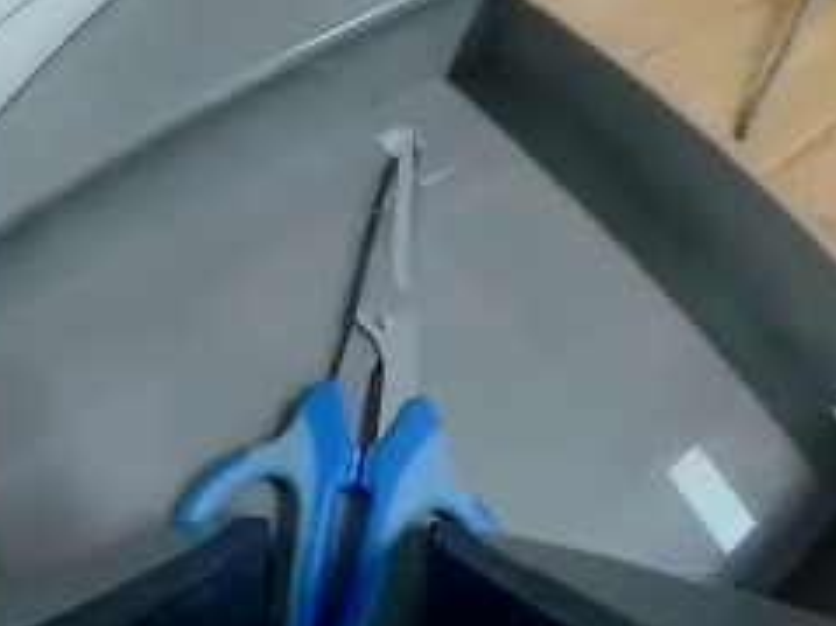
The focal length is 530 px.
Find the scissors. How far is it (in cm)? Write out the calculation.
Pixel: (362, 435)
Edges: (195, 488), (443, 442)
Apparent span = sqrt((443 - 195)^2 + (488 - 442)^2) = 252 px
Real span: about 5.3 cm
Depth = focal length * real span / apparent span = 530 * 5.3 / 252 = 11.1 cm
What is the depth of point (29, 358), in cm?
12.9
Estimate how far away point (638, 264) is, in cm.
13.2
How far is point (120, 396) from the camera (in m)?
0.13
